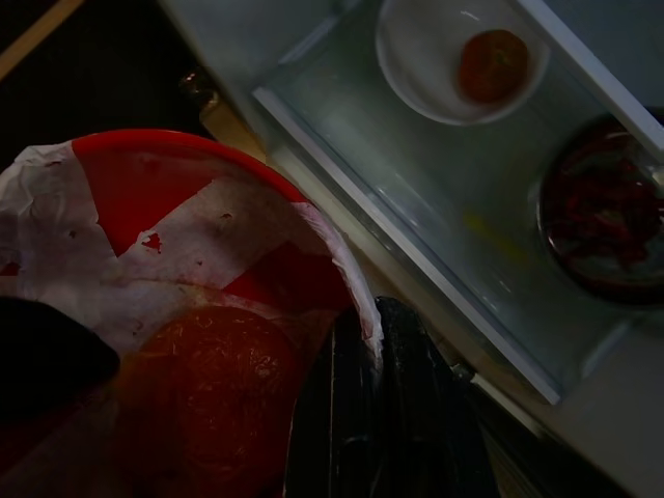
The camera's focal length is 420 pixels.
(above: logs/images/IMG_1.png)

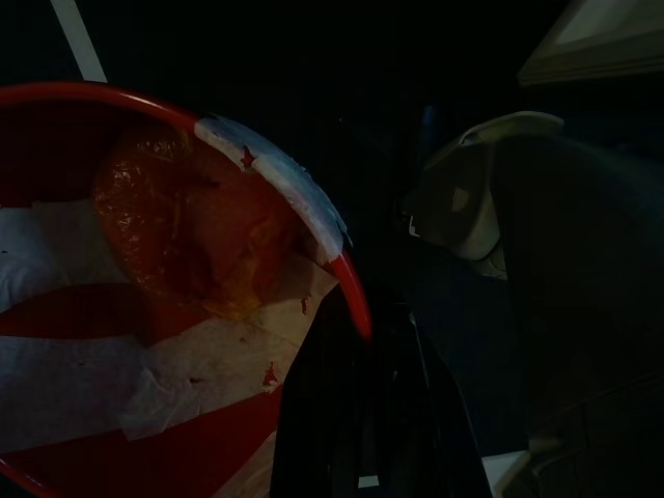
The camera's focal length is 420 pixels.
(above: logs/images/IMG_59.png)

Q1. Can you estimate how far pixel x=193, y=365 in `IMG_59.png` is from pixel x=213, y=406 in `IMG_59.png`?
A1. 1.7 cm

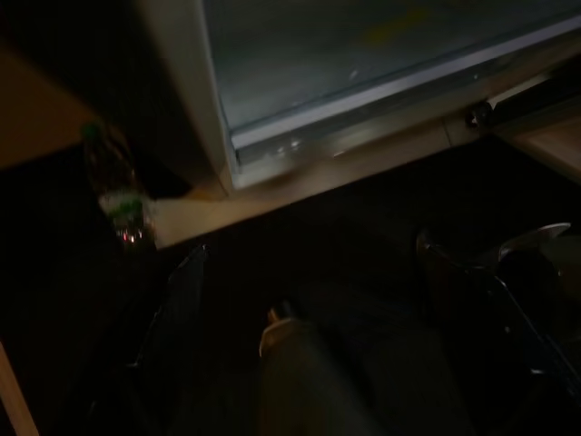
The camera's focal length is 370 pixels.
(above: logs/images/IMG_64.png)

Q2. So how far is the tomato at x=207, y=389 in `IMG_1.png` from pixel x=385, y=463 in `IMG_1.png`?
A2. 8.1 cm

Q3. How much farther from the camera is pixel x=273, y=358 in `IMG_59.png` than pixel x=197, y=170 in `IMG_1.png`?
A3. 3.9 cm

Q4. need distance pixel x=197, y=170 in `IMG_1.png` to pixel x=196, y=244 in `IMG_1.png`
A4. 3.1 cm

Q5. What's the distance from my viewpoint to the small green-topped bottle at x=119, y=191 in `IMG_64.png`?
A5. 57.0 cm

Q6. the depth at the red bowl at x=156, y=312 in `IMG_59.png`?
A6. 15.6 cm

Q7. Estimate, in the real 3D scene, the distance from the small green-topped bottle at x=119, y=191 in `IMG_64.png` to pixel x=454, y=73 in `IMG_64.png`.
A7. 48.5 cm

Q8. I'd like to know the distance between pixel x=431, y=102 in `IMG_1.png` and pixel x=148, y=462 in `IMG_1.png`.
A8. 33.2 cm

